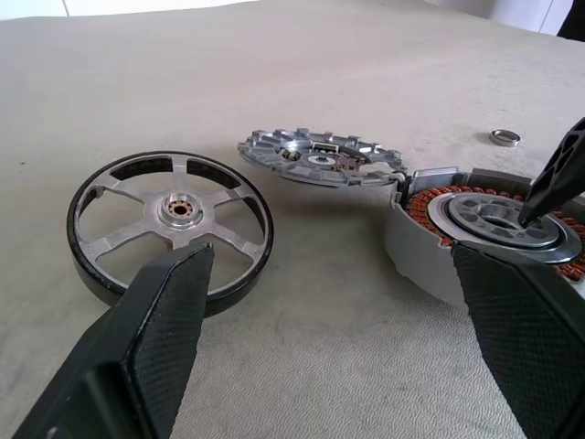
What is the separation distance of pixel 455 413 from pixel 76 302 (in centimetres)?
15.2

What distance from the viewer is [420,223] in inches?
5.94

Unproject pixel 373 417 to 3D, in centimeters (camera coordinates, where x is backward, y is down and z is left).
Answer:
(-11.8, 6.5, -2.7)

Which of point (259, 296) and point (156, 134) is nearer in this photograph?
point (259, 296)

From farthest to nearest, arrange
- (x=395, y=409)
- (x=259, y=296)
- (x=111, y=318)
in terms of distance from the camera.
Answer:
(x=259, y=296)
(x=395, y=409)
(x=111, y=318)

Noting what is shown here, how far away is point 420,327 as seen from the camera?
0.146 meters

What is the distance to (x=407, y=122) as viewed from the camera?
296 millimetres

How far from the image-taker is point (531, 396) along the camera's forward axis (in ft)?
0.224

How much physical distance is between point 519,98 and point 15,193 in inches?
16.78

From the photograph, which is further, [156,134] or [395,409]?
[156,134]

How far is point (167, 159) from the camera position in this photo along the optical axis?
17.3 centimetres

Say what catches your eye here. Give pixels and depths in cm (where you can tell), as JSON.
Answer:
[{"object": "small metal ring", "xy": [504, 137]}, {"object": "rotor", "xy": [171, 215], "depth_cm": 14.8}]

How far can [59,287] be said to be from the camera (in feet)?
0.508

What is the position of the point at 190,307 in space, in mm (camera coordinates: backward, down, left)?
(-85, 20, 24)

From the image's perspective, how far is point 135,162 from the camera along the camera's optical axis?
0.166m

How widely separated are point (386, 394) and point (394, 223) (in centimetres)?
6.9

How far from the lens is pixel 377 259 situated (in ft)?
0.567
